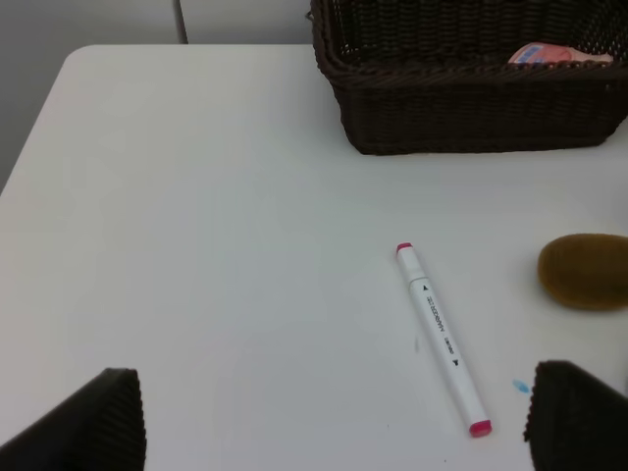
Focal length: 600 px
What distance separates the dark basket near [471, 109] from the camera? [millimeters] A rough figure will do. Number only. 504
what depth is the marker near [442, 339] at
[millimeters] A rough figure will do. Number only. 404
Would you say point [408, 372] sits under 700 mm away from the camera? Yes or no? yes
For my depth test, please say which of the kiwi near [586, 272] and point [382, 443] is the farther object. kiwi near [586, 272]
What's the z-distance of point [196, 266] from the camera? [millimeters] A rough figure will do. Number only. 466
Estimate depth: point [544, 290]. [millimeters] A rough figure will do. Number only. 449
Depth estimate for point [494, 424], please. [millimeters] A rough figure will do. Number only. 378
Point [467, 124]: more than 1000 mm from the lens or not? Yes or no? no
